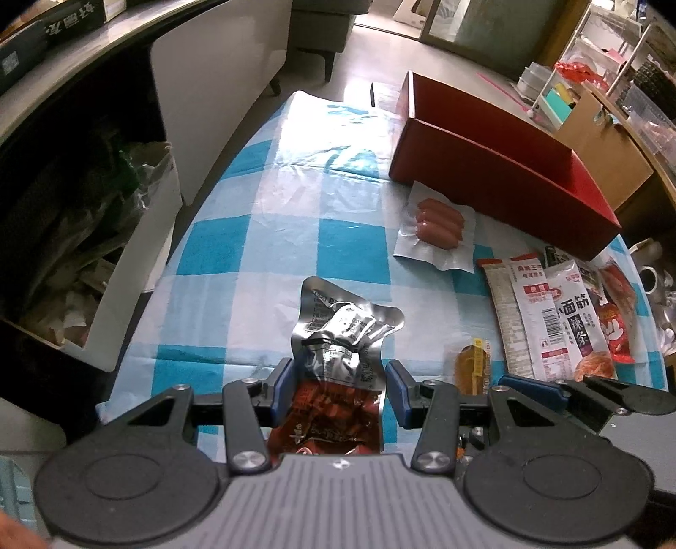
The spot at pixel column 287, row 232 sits 24 cm from the camera.
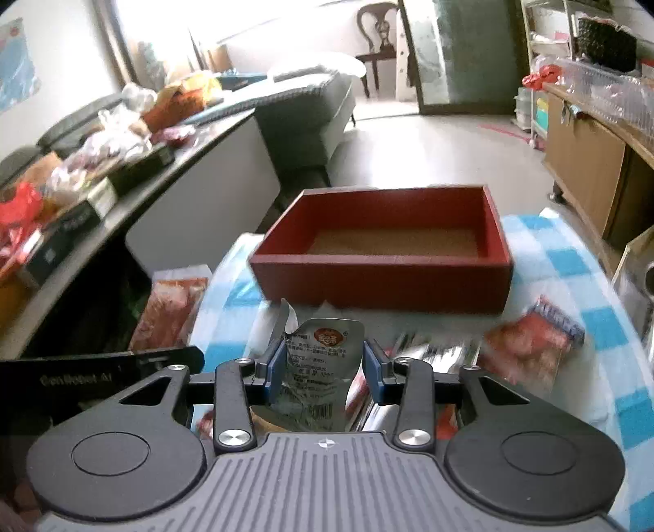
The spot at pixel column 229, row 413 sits 7 cm from the camera.
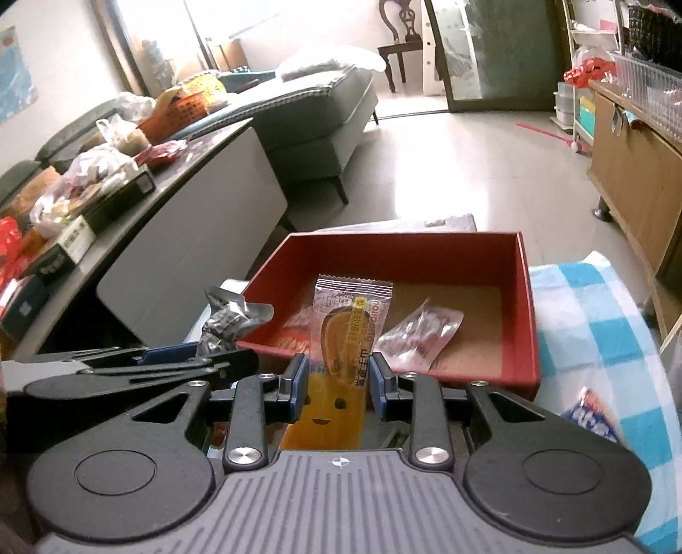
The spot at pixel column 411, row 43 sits 187 cm from the camera.
